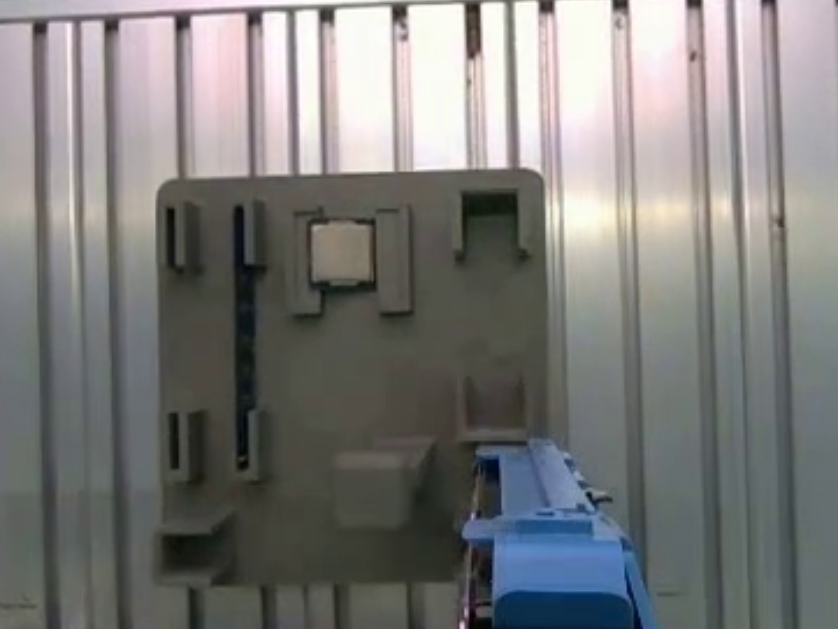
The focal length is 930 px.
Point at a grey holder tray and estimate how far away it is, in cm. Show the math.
Pixel: (354, 321)
Edges: (352, 177), (352, 581)
Size in the image = 581 - 177 = 404 px
Physical size: about 21.4 cm
Depth = focal length * physical size / size in the image = 930 * 21.4 / 404 = 49.3 cm
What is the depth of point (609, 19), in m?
0.499
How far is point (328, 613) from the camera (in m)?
0.497
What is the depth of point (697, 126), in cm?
50.0
